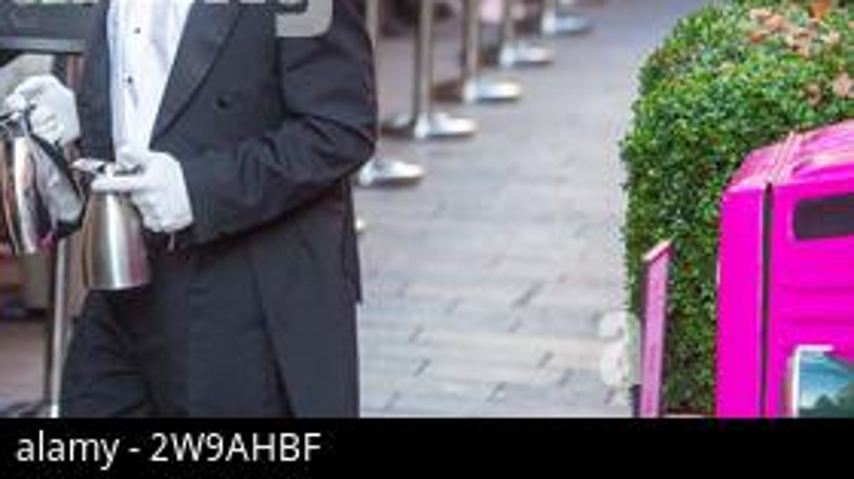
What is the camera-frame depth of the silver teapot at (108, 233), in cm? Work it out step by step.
Edge pixels: (109, 162), (118, 291)
True size parallel to the image plane: about 22.9 cm
Size in the image = sqrt((118 - 109)^2 + (291 - 162)^2) = 129 px
Focal length: about 5840 px
Depth = focal length * true size / size in the image = 5840 * 22.9 / 129 = 1036.7 cm
